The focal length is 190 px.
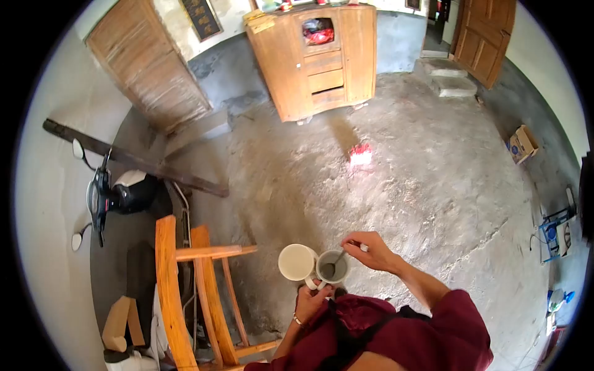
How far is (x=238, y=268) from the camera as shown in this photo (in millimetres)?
1436

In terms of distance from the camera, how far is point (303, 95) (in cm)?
155.6

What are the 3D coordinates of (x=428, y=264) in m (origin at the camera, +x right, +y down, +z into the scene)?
(0.924, 0.505, 1.153)

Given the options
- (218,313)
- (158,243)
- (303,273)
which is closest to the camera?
(303,273)

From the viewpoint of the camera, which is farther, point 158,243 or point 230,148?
point 230,148

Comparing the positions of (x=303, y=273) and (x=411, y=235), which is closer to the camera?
(x=303, y=273)

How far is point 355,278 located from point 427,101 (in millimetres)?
2182

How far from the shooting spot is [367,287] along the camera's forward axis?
118.9 cm

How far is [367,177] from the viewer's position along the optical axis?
1547 millimetres

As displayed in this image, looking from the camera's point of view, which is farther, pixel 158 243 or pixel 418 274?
pixel 158 243

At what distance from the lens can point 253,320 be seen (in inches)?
48.50

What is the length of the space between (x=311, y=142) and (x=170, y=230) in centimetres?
144.9

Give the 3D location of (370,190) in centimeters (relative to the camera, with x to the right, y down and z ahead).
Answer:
(52.4, -5.9, 148.4)

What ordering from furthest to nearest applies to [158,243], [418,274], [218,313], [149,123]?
[149,123], [218,313], [158,243], [418,274]

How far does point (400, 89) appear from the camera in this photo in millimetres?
1845

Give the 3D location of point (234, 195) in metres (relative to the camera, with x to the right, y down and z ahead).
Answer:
(-0.678, -0.024, 1.694)

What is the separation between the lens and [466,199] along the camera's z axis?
4.231 feet

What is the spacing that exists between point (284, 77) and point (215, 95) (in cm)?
95.7

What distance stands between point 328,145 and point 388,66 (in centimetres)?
148.8

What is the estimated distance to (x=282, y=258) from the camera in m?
0.437

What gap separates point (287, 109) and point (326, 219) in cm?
108.4

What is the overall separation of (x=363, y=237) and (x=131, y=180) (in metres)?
1.463

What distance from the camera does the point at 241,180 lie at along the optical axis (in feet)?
5.769
